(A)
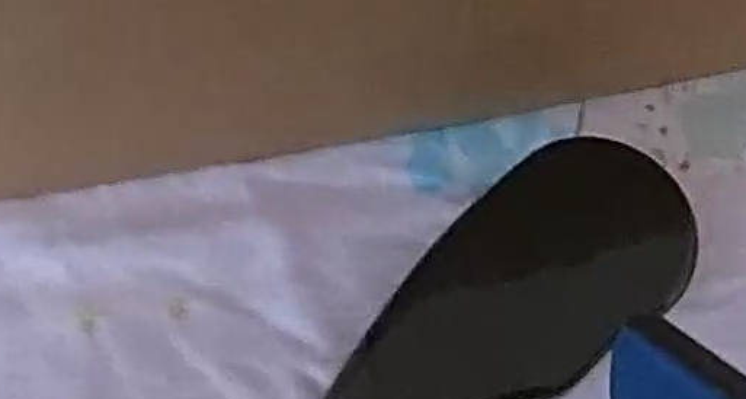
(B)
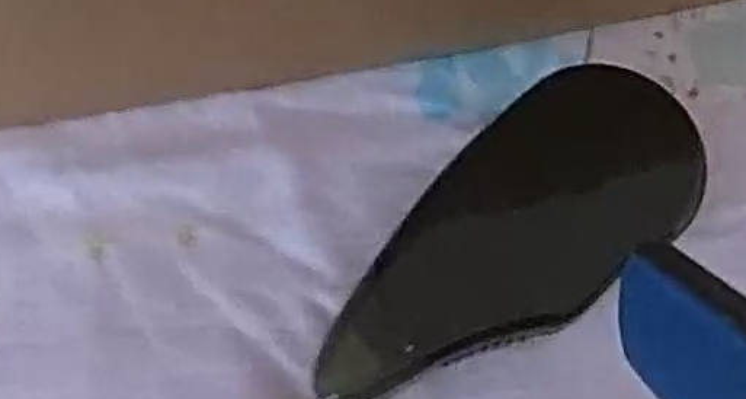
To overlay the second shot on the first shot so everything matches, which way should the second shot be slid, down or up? Down
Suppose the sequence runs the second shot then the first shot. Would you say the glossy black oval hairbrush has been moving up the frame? No
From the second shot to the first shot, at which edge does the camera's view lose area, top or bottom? Bottom
